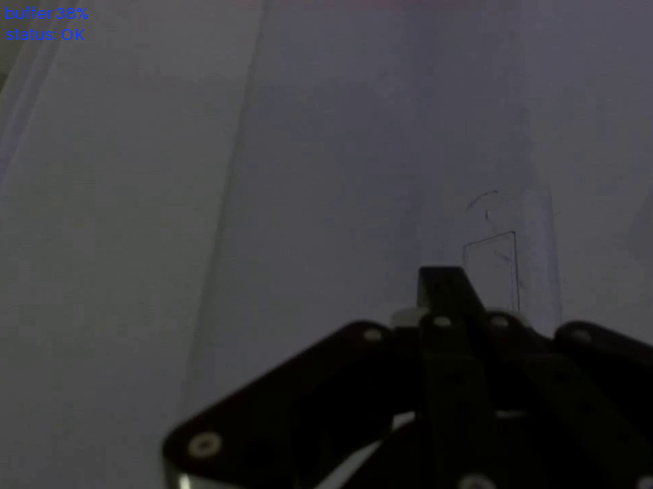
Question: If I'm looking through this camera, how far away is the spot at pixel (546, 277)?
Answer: ~23.7 centimeters.

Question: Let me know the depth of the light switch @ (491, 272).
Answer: ~26.3 centimeters.

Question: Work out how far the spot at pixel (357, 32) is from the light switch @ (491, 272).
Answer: ~18.7 centimeters.

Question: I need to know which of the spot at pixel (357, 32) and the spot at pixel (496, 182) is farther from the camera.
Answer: The spot at pixel (357, 32).

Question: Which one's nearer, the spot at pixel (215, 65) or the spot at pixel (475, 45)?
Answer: The spot at pixel (215, 65).

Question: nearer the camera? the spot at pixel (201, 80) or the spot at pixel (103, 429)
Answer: The spot at pixel (103, 429).

